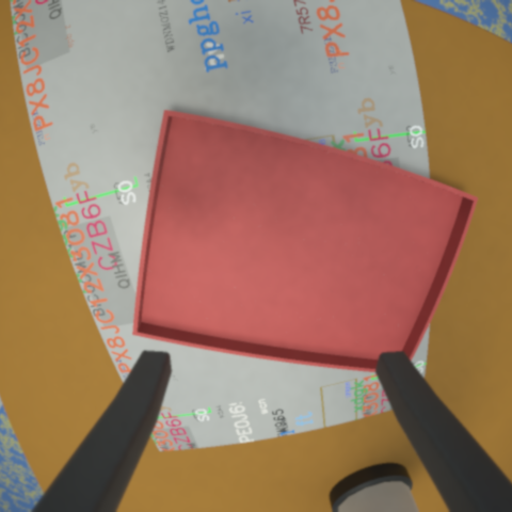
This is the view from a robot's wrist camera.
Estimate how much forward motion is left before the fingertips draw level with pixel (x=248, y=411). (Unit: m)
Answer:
Around 0.107 meters.
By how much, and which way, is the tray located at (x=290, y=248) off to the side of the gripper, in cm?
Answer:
Right 1.5 centimeters.
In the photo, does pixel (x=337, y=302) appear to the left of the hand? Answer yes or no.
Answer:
No.
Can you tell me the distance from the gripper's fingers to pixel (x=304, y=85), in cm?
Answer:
Around 14.6 centimeters.
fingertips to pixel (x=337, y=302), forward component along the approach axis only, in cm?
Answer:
Around 10.6 centimeters.
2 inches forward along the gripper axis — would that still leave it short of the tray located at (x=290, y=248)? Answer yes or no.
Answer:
Yes.
